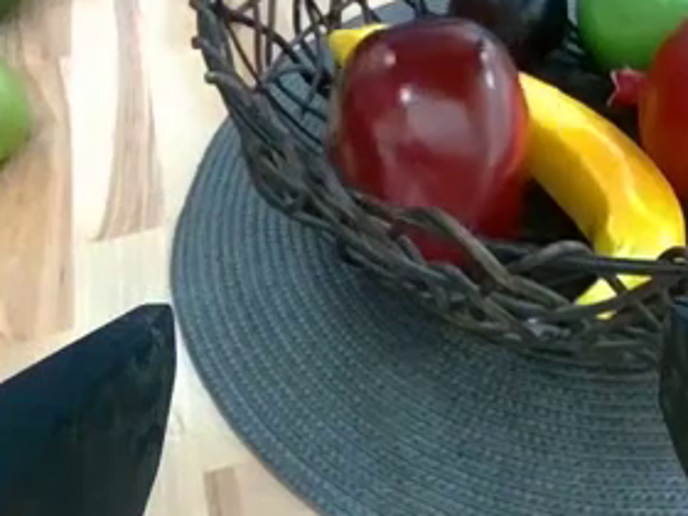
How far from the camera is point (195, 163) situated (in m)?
0.397

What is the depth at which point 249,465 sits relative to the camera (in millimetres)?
283

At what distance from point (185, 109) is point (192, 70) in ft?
0.122

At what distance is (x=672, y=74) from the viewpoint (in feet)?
0.931

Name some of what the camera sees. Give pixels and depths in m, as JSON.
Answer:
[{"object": "fruit", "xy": [509, 6], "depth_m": 0.352}]

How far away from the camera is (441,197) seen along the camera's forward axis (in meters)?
0.261

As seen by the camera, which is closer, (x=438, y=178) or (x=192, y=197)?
(x=438, y=178)

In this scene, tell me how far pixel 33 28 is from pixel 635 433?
43.2cm

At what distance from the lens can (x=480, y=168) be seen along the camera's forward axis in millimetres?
264

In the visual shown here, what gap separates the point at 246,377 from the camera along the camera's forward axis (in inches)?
11.99

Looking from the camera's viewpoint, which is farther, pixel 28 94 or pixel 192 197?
pixel 28 94

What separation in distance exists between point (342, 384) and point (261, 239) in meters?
0.085

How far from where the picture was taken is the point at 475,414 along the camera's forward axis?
281 mm

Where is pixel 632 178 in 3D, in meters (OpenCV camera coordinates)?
(0.103, -0.029, 0.283)

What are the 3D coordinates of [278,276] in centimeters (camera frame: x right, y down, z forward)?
(-2.7, 0.7, 33.6)

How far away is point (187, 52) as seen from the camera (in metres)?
0.466

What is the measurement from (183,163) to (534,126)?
177 mm

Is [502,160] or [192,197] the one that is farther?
[192,197]
